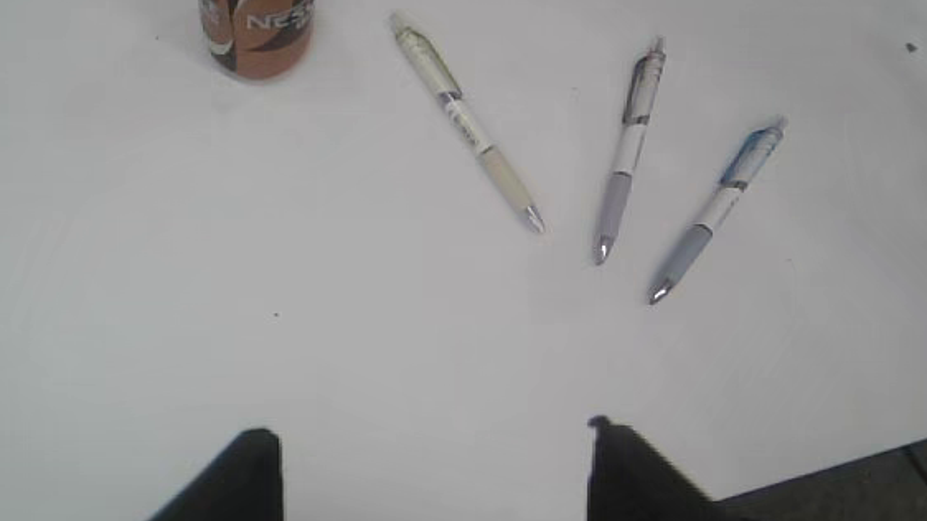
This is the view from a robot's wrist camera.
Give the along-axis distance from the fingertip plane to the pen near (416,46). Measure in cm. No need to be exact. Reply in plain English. Counting only the direction the gripper points, the pen near (416,46) is ahead of the jaw tips by 37 cm.
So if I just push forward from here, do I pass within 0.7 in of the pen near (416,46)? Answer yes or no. No.
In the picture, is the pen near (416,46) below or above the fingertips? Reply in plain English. In the picture, the pen near (416,46) is above the fingertips.
